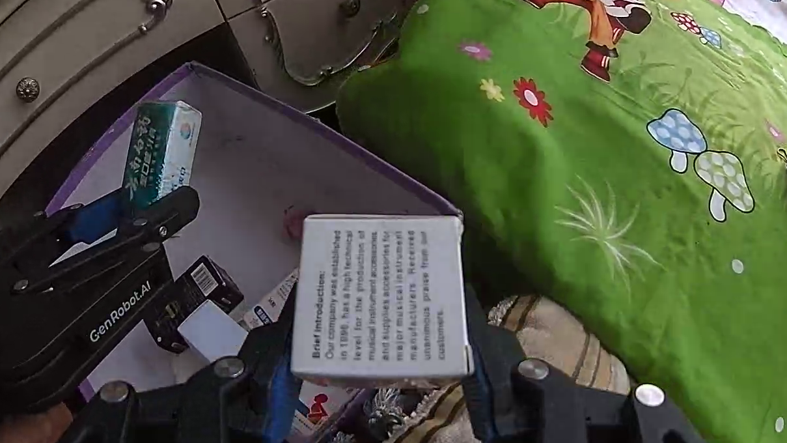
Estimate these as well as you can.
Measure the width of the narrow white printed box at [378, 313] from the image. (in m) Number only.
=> 0.040
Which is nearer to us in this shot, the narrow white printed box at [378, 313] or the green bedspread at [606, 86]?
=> narrow white printed box
